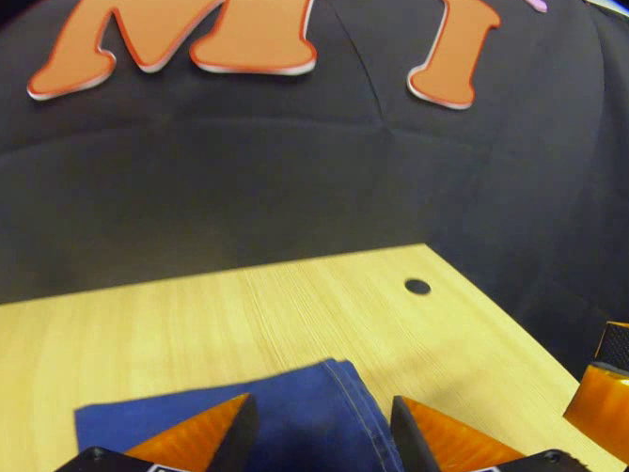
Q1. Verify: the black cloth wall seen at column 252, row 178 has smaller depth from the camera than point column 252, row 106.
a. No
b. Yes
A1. a. No

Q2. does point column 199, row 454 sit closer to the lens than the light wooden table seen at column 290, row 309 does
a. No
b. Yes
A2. b. Yes

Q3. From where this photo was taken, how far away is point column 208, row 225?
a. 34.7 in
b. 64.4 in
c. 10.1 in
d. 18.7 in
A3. d. 18.7 in

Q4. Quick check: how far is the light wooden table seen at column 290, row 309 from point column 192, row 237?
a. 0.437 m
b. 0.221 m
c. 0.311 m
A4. b. 0.221 m

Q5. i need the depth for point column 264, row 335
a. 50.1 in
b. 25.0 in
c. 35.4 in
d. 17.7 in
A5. d. 17.7 in

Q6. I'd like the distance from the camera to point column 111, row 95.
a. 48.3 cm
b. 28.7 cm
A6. b. 28.7 cm

